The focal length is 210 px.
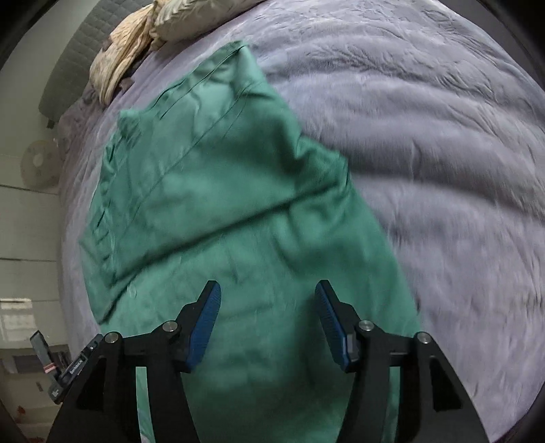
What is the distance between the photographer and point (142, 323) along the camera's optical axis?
20.8 cm

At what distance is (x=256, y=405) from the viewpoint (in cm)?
11.8

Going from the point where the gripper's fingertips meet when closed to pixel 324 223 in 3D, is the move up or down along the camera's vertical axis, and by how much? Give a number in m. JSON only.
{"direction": "up", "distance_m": 0.041}

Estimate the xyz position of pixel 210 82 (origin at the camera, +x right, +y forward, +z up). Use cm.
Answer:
(-6.9, 19.7, 17.6)

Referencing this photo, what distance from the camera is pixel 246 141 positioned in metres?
0.161

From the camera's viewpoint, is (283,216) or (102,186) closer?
(283,216)

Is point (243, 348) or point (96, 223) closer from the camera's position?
point (243, 348)

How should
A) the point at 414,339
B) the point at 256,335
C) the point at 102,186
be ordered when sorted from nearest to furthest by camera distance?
1. the point at 414,339
2. the point at 256,335
3. the point at 102,186

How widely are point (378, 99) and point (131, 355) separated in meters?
0.208

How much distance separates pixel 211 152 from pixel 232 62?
0.413 ft

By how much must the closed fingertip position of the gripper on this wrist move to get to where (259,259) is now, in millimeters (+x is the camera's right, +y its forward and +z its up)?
(-8, 16, 16)

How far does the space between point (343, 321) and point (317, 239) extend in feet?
0.191

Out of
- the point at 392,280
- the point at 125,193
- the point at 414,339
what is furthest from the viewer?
the point at 125,193

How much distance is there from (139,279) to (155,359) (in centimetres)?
20.3

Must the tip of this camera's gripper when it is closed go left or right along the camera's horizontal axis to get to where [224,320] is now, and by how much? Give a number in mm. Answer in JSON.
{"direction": "left", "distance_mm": 35}

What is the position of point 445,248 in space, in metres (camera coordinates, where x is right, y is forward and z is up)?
(0.103, 0.090, -0.010)

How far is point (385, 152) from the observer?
116 millimetres

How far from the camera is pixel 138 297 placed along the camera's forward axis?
0.218 metres

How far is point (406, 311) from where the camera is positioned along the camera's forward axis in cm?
9.3

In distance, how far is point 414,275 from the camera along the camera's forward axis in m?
0.096

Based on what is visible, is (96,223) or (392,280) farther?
(96,223)

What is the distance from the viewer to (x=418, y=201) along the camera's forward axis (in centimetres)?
10.3

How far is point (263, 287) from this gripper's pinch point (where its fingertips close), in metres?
0.011

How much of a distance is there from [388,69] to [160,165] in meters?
0.258

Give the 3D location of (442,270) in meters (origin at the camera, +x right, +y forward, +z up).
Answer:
(0.100, 0.088, -0.023)

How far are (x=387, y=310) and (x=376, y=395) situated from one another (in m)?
0.066

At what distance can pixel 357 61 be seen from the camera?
125 millimetres
